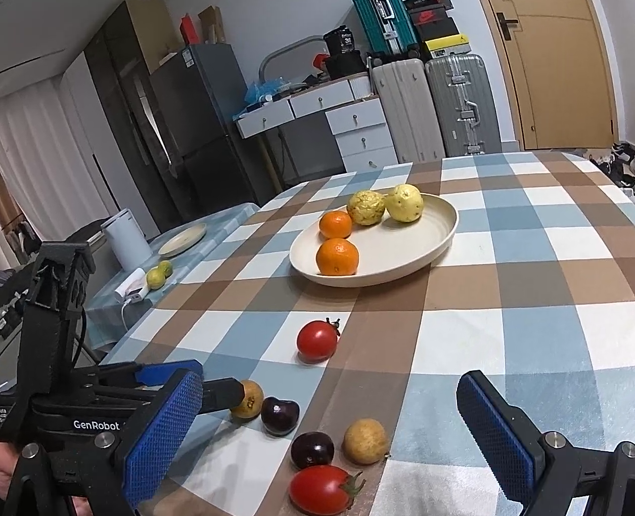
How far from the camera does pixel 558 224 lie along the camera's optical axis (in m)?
0.277

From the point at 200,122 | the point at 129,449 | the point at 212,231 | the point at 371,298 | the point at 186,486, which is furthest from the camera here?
the point at 200,122

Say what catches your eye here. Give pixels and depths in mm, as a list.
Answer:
- dark fruit (280, 415): 180 mm

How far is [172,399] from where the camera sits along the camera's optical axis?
8.7 centimetres

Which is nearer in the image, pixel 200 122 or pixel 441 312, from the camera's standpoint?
pixel 441 312

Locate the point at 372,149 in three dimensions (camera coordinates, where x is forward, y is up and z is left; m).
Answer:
(1.849, 0.682, -0.337)

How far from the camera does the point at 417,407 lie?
171mm

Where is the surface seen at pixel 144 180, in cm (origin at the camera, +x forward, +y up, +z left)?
(263.2, 78.6, 168.6)

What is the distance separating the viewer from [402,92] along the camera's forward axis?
1571 mm

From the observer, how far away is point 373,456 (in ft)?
0.458

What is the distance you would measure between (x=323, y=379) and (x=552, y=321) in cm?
18.3

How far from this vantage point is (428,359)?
0.201 m

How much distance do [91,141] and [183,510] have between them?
144.23 inches

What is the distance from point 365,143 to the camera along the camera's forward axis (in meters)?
1.839

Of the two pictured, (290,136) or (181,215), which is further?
(181,215)

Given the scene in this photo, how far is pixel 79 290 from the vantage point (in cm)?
16.5

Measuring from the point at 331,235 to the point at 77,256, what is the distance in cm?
29.7

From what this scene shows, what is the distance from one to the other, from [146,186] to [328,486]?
3154mm
